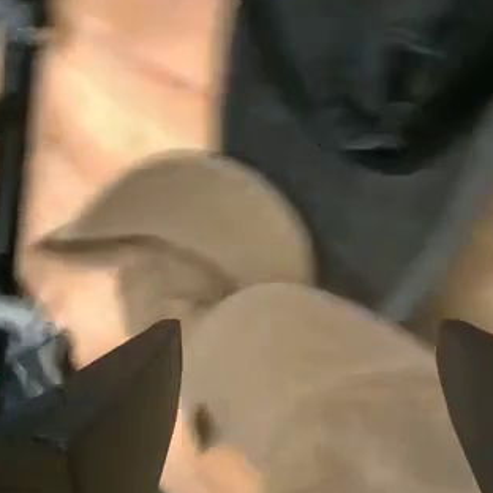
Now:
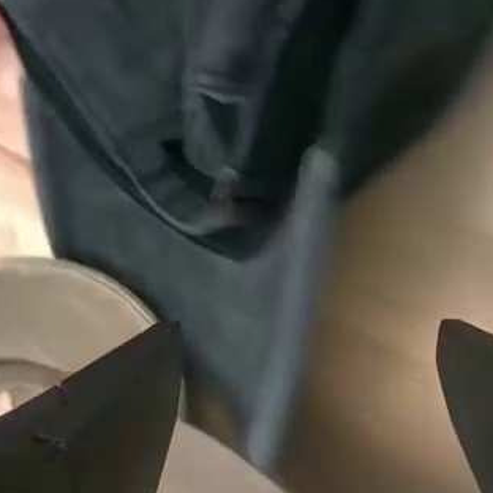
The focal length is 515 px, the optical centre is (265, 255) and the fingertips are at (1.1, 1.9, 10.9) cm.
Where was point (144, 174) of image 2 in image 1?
[320, 98]
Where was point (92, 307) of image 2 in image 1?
[241, 200]
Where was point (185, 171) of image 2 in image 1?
[351, 101]
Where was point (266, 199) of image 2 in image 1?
[428, 130]
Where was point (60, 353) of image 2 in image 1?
[199, 237]
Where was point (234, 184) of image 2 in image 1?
[413, 114]
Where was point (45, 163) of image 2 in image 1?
[227, 78]
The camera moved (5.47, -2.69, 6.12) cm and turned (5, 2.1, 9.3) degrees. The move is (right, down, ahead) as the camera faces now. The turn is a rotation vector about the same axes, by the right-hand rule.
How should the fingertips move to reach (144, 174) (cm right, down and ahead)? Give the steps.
In image 1: (320, 98)
Lens distortion: small
Corrected for the turn = (320, 98) rotated by (-5, -2.1, -9.3) degrees = (278, 141)
Disparity in x = 278 - 144 = 134 px
Pixels from centre = 278 - 265 = 13 px
Depth = (focal length * move right - pixels from centre * move ahead) / disparity = (515 * 5.47 - 13 * 6.12) / 134 = (2817.05 - 79.56) / 134 = 2737.49 / 134 = 20.4 cm
Right of the camera = (x - centre x) * depth / focal length = (144 - 265) * 20.4 / 515 = -4.8 cm
Down from the camera = (y - centre y) * depth / focal length = (174 - 255) * 20.4 / 515 = -3.2 cm
From the fingertips = (right, down, depth) - fingertips = (-4.8, -3.2, 20.4) - (1.1, 1.9, 10.9) = (-5.9, -5.1, 9.5) cm
If I closed now, would that point be between the fingertips? no
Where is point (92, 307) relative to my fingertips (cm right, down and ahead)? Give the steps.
In image 1: (241, 200)
Lens distortion: small
Corrected for the turn = (241, 200) rotated by (-5, -2.1, -9.3) degrees = (217, 251)
Disparity in x = 217 - 92 = 125 px
Pixels from centre = 217 - 265 = -48 px
Depth = (focal length * move right - pixels from centre * move ahead) / disparity = (515 * 5.47 - (-48) * 6.12) / 125 = (2817.05 - (-293.76)) / 125 = 3110.81 / 125 = 24.9 cm
Right of the camera = (x - centre x) * depth / focal length = (92 - 265) * 24.9 / 515 = -8.4 cm
Down from the camera = (y - centre y) * depth / focal length = (307 - 255) * 24.9 / 515 = 2.5 cm
From the fingertips = (right, down, depth) - fingertips = (-8.4, 2.5, 24.9) - (1.1, 1.9, 10.9) = (-9.5, 0.6, 14.0) cm
If I closed now, would that point be between the fingertips? no
